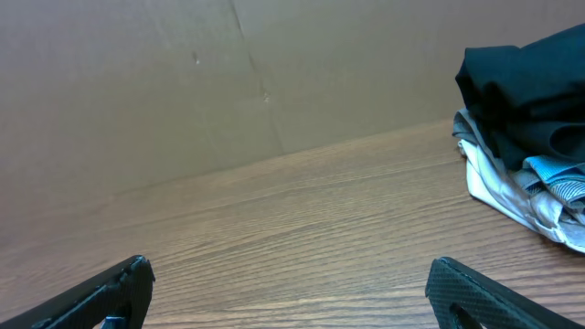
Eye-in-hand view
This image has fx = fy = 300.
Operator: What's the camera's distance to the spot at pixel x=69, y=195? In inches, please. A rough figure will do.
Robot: 29 inches
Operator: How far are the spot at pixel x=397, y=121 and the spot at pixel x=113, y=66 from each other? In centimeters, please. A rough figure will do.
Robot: 57 centimeters
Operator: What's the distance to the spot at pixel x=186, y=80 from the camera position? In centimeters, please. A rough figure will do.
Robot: 58 centimeters
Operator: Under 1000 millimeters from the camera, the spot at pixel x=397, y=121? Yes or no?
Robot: yes
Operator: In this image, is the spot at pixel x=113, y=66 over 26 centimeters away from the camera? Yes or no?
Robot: yes
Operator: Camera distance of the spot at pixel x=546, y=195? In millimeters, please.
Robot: 259 millimeters
